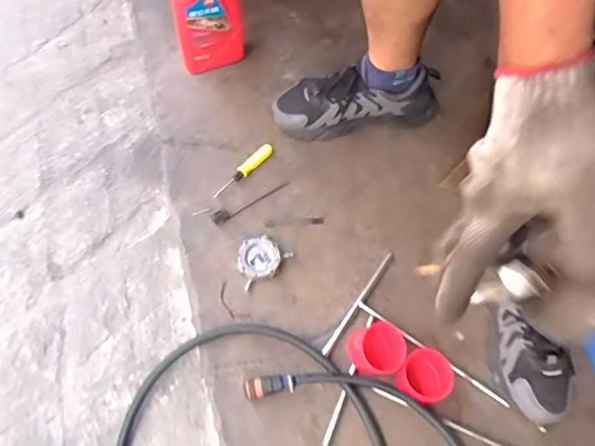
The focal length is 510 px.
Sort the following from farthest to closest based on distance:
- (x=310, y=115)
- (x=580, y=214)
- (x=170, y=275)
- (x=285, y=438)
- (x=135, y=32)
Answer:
(x=135, y=32) > (x=310, y=115) > (x=170, y=275) > (x=285, y=438) > (x=580, y=214)

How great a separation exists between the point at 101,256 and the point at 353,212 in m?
0.42

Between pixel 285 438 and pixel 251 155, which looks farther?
pixel 251 155

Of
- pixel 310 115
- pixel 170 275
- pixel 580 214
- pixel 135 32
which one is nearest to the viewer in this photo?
pixel 580 214

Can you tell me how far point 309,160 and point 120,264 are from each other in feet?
1.20

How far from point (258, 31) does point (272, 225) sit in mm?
464

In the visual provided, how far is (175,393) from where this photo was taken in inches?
28.71

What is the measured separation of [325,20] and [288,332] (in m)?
0.68

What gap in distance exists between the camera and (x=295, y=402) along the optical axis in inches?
28.37

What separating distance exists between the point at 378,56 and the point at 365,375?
18.54 inches

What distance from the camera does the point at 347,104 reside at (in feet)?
2.87

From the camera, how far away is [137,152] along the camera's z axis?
913 mm

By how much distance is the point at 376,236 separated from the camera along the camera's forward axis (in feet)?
2.83

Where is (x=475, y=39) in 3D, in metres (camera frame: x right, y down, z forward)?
(0.361, -0.374, 1.069)

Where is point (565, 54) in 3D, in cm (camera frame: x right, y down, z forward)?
(14.7, -9.3, 29.3)

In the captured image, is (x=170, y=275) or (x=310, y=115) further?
(x=310, y=115)

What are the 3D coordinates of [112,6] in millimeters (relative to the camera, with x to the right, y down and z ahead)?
(-395, -464, 1077)

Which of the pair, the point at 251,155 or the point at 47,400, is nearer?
the point at 47,400

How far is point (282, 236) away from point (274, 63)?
15.35 inches

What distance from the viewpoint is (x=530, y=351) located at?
28.72 inches

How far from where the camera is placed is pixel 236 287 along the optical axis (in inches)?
30.94

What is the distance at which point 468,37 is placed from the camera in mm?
1069

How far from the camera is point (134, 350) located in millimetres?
761
